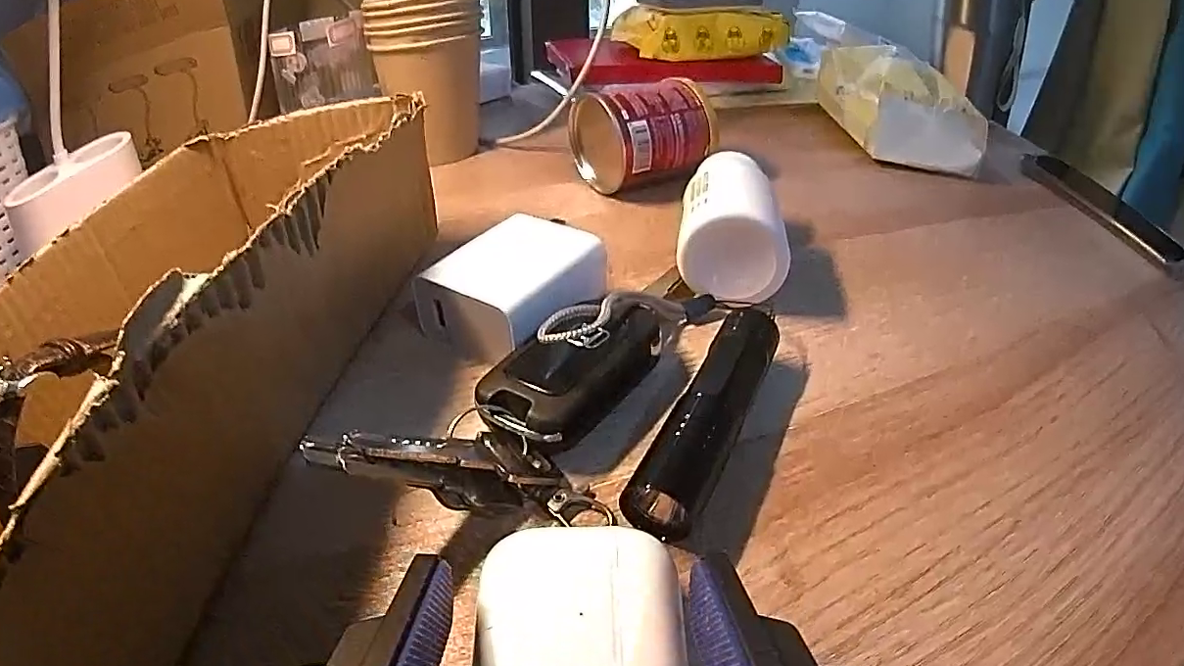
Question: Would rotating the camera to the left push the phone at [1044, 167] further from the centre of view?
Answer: yes

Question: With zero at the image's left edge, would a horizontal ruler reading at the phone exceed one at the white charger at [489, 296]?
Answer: yes

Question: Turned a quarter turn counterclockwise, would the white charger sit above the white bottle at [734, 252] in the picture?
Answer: no

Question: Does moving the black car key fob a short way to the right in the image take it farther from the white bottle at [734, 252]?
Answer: no

